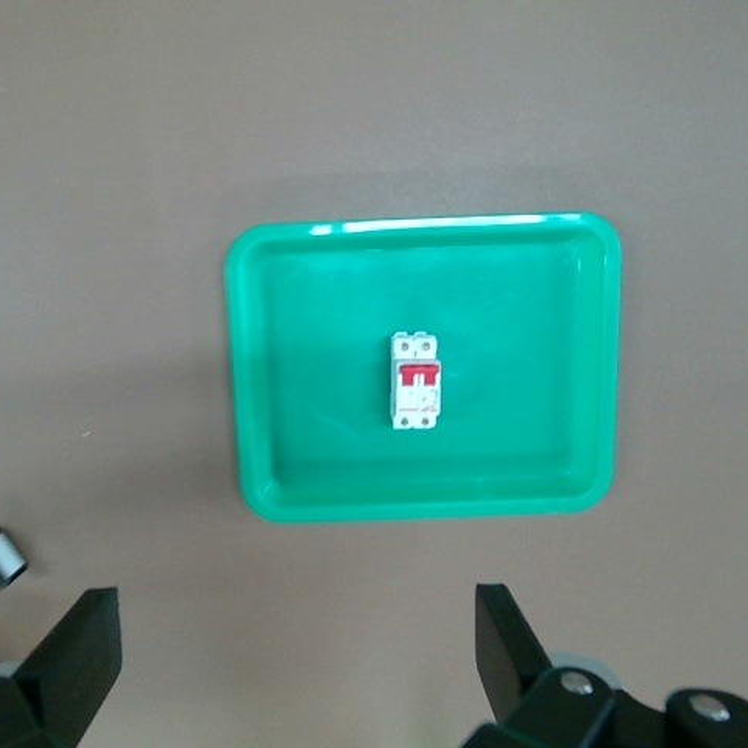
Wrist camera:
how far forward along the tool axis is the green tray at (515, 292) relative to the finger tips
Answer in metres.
About 0.382 m
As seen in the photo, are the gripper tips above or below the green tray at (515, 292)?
Below
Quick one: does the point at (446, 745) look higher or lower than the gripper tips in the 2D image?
Lower
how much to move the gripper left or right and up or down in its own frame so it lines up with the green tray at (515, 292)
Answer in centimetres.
17.2 cm to the right, 9.1 cm up
